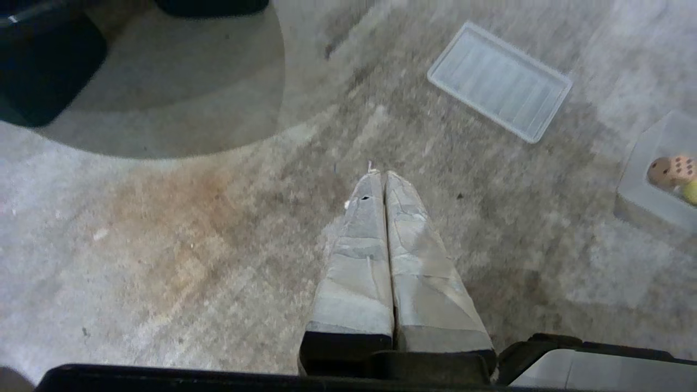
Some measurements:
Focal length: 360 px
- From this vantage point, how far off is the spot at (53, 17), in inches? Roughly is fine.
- It's roughly 11 inches from the lens.
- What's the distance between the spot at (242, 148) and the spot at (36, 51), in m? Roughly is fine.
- Around 0.38 metres.
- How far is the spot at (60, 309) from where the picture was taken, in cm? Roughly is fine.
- About 61 centimetres.
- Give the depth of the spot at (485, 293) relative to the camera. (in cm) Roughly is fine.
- I'd estimate 63 centimetres.
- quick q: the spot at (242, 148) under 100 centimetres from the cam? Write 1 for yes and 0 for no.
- 1
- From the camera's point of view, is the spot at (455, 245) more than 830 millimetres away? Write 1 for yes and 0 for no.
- 0
